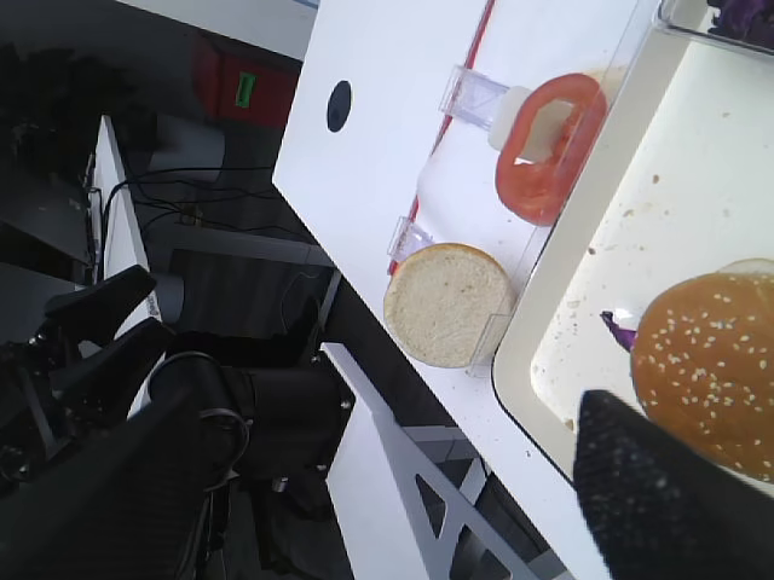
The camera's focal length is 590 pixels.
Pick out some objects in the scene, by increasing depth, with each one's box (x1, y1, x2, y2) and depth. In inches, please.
sesame burger bun: [631, 261, 774, 482], 9.0 in
clear plastic container: [655, 0, 774, 54], 10.5 in
purple cabbage piece: [601, 311, 636, 352], 11.3 in
red tomato slice: [496, 74, 607, 226], 14.2 in
beige plastic tray: [493, 30, 752, 477], 14.4 in
sesame burger bun: [383, 244, 516, 367], 15.3 in
red box: [194, 36, 299, 128], 67.3 in

